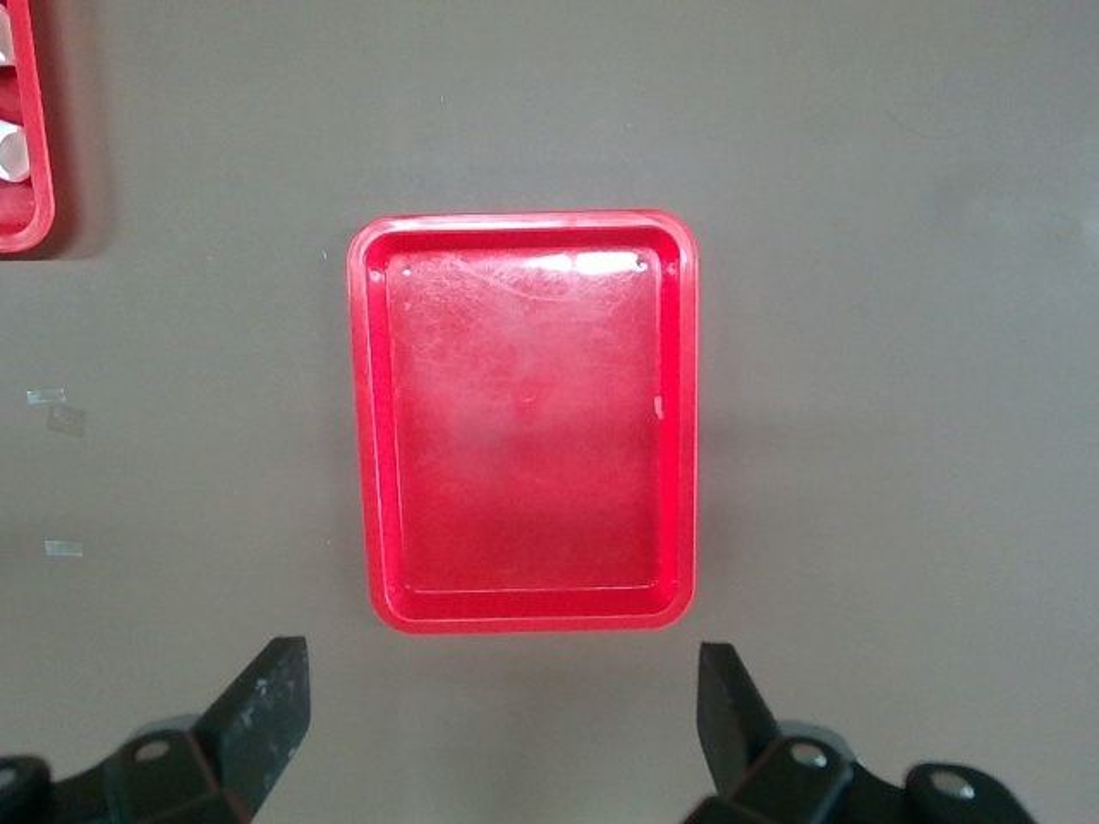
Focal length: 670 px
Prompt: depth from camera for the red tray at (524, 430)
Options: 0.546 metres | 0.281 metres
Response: 0.546 metres

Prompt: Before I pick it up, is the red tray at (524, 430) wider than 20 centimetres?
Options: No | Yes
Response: Yes

